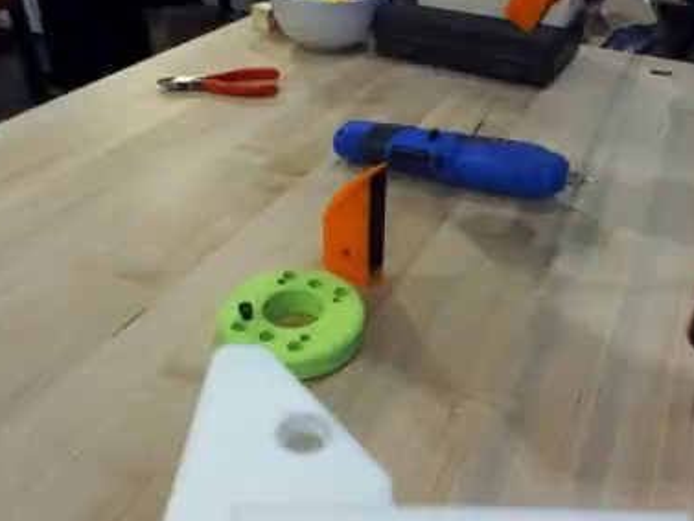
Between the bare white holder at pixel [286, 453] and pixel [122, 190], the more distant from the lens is pixel [122, 190].
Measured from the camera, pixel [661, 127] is 0.689 meters away.
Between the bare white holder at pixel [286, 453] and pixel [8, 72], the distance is 3.680 meters.
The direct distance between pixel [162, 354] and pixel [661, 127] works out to 0.558 meters.
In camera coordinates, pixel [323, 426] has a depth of 0.141 meters.
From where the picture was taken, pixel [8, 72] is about 3.314 meters away.
